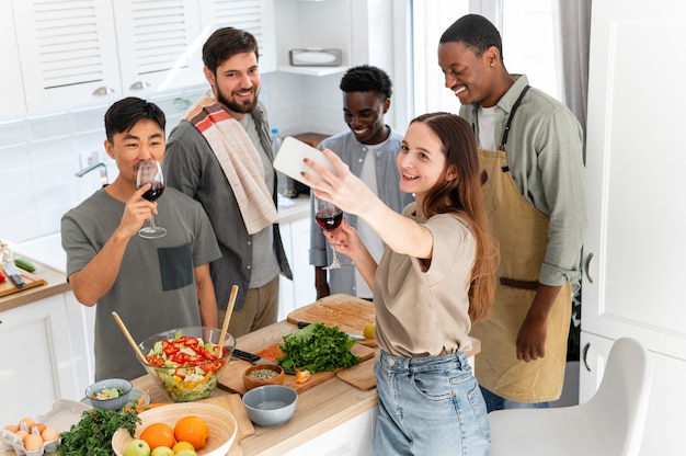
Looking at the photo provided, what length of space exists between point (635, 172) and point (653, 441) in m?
0.88

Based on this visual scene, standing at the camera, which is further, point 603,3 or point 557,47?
point 557,47

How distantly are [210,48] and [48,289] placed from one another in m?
1.10

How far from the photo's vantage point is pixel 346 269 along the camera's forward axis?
10.7 feet

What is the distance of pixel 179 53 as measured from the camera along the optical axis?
12.5 ft

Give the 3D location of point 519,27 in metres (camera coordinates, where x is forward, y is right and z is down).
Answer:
(3.50, 0.73, -0.83)

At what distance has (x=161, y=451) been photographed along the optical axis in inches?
67.8

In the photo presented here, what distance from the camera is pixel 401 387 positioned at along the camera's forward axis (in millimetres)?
2018

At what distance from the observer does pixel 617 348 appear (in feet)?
7.11

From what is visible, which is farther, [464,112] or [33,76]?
[33,76]

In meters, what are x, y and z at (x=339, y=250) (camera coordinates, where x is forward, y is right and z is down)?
(2.21, -0.01, 0.06)

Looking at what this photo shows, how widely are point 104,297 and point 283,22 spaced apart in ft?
7.64

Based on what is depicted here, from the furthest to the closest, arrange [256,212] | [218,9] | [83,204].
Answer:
[218,9] → [256,212] → [83,204]

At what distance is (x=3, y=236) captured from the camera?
3.70 m

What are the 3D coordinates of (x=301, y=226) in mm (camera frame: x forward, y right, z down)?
(3994, -194, -8)

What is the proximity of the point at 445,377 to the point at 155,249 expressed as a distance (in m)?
0.95

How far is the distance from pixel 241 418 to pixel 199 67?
234 centimetres

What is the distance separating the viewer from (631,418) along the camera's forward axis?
195cm

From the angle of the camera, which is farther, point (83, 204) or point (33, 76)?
point (33, 76)

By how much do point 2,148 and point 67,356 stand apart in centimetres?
99

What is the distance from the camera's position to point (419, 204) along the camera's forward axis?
208cm

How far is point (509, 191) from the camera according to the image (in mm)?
2625

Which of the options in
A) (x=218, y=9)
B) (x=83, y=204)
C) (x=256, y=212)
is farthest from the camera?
(x=218, y=9)
